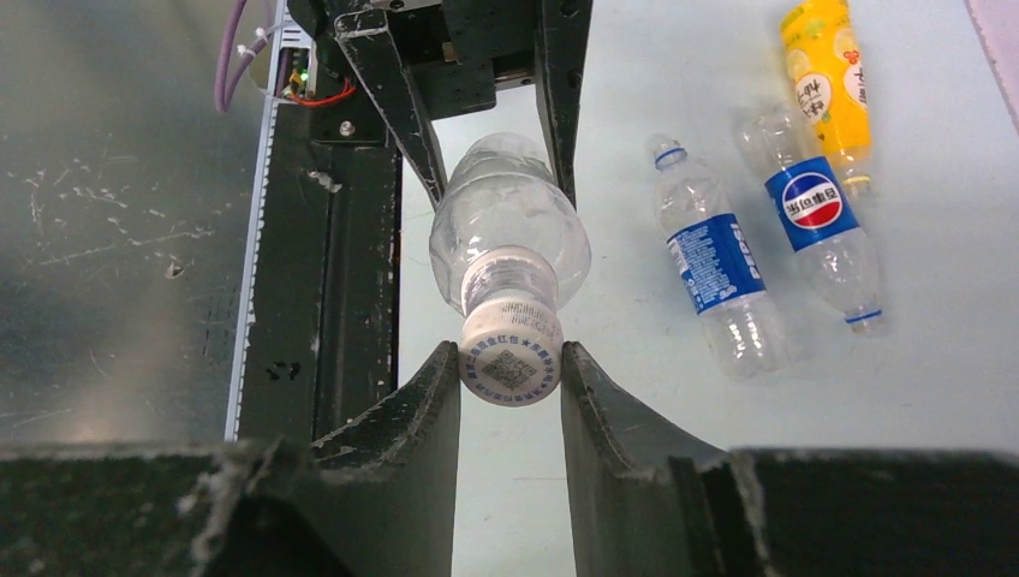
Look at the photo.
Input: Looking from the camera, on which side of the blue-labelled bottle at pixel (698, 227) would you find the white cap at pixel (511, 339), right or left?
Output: left
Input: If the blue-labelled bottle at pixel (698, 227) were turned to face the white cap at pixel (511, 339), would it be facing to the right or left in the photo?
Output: left
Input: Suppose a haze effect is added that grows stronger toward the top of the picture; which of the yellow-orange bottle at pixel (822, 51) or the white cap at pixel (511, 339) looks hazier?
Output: the yellow-orange bottle
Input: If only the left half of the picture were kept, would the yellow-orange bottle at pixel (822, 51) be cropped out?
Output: yes
